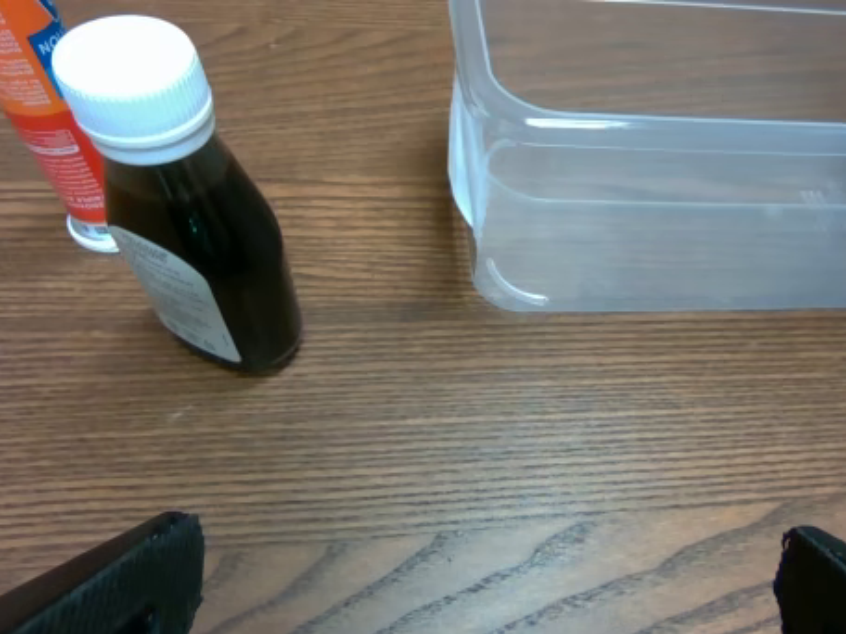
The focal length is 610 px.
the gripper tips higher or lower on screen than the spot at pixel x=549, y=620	higher
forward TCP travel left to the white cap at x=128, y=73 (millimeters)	68
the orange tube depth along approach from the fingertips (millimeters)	116
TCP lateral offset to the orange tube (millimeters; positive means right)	-133
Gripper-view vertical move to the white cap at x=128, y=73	up
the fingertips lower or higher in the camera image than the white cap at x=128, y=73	lower
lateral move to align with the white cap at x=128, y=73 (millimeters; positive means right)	-76
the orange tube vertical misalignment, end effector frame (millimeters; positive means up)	76
